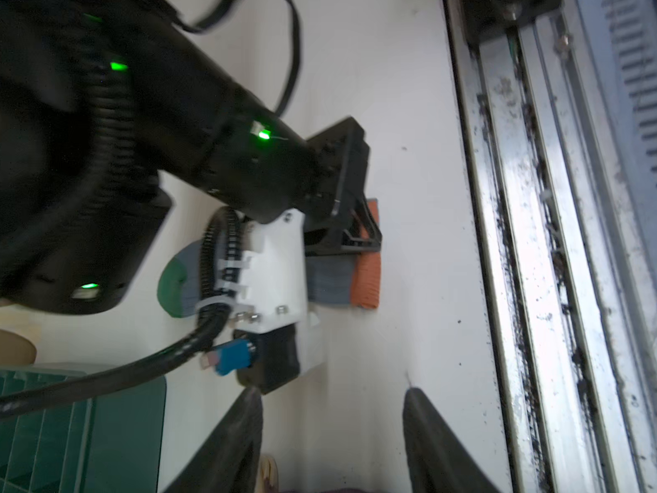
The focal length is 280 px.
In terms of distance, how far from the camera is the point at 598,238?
0.185m

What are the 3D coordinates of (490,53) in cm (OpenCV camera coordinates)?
(14.3, -15.9, 24.2)

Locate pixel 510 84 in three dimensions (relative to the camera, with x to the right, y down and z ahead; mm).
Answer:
(153, -127, 229)

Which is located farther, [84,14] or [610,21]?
[610,21]

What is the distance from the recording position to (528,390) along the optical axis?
0.188 metres

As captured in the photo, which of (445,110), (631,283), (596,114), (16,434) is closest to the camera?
(631,283)

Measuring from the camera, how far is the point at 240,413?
80mm

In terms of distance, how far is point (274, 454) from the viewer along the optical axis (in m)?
0.261

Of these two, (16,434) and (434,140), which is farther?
(16,434)

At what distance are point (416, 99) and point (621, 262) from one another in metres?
0.199

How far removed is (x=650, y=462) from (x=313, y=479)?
0.228 meters

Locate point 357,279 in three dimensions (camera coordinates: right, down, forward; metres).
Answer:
(0.025, 0.026, 0.240)

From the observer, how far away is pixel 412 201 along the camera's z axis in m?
0.249

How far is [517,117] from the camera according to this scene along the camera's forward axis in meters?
0.222

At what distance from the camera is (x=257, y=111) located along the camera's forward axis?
13.7 cm

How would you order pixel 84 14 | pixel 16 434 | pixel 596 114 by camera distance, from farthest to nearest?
pixel 16 434 → pixel 596 114 → pixel 84 14

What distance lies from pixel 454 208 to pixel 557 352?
119mm

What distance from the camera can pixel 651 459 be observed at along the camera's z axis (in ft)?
0.511

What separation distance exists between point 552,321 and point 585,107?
149 millimetres

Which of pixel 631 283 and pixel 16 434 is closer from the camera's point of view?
pixel 631 283

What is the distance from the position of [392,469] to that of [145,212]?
0.238 meters

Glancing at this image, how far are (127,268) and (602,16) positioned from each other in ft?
1.177

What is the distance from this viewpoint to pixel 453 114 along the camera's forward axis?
0.248m
